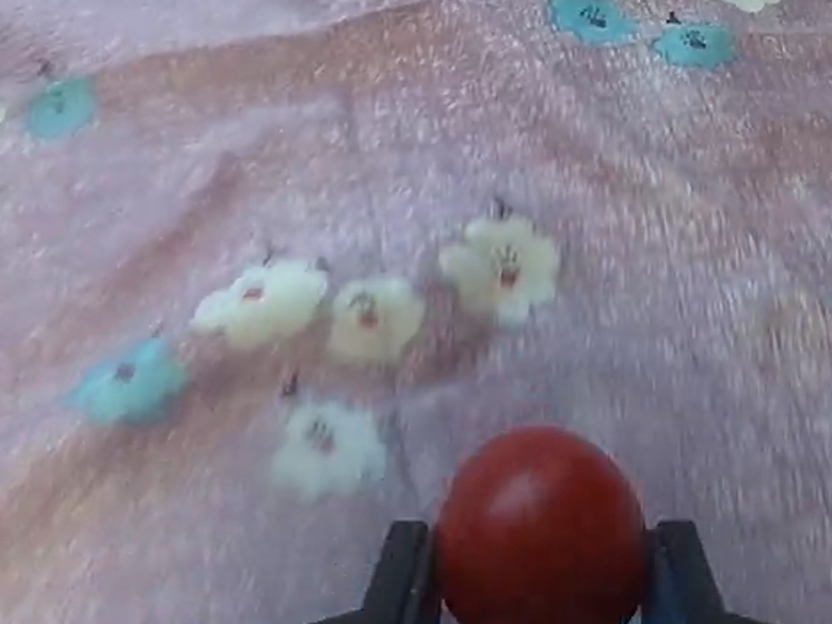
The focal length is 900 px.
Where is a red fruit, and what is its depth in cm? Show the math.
Position in the image: (540, 562)
Endpoints: (435, 544), (645, 544)
Apparent size = 645 - 435 = 210 px
Actual size: about 2.7 cm
Distance = focal length * actual size / apparent size = 900 * 2.7 / 210 = 11.6 cm
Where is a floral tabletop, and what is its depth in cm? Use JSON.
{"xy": [406, 72], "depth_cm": 20.6}
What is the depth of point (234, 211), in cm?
18.3
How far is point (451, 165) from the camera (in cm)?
19.6
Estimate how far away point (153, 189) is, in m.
0.184
